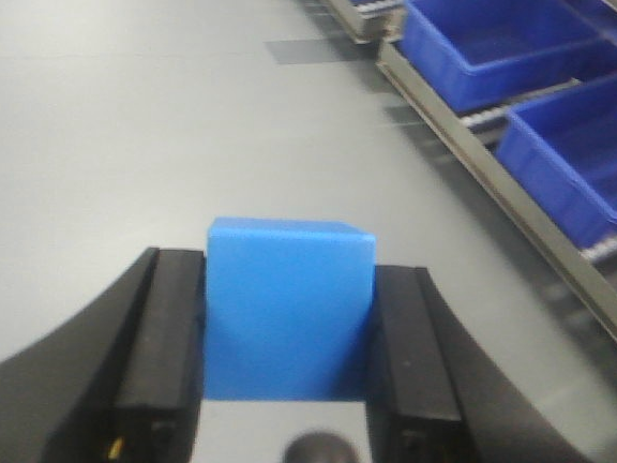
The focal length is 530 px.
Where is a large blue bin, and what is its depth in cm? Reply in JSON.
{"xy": [498, 40], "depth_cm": 173.2}
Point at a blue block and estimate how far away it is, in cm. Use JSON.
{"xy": [291, 283], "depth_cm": 11.7}
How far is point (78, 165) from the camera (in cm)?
135.1
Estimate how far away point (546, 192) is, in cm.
131.5
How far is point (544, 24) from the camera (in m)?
1.671
